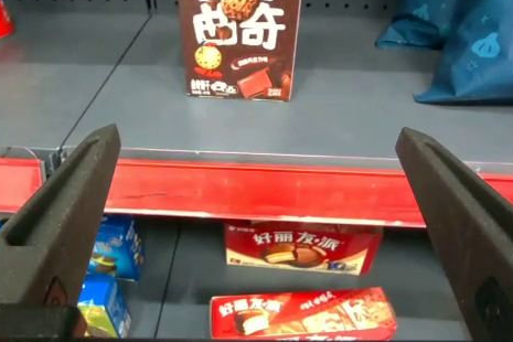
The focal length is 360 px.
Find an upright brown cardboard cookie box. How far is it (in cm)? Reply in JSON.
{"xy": [239, 22], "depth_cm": 28.1}
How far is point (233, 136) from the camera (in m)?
0.28
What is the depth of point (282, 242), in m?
0.65
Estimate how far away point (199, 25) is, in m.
0.28
